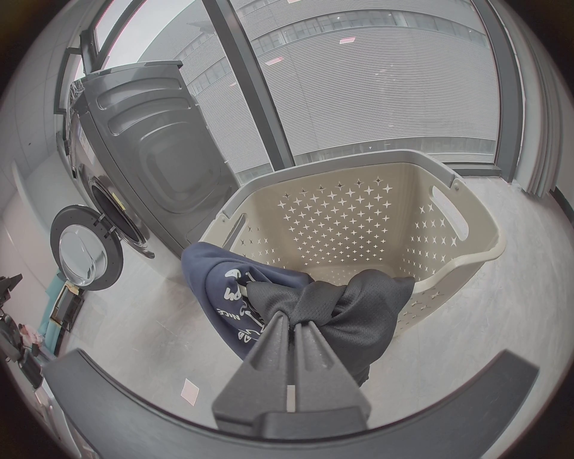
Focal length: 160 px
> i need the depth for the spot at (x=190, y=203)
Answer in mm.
Roughly 424 mm.
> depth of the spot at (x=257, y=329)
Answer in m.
Roughly 0.154 m.
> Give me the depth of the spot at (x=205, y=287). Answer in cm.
Roughly 13.8 cm.
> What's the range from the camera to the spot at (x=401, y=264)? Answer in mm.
Roughly 345 mm.
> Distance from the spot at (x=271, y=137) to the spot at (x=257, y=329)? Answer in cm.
Roughly 78.6 cm.
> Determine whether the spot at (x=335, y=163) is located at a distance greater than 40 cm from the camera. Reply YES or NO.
NO.
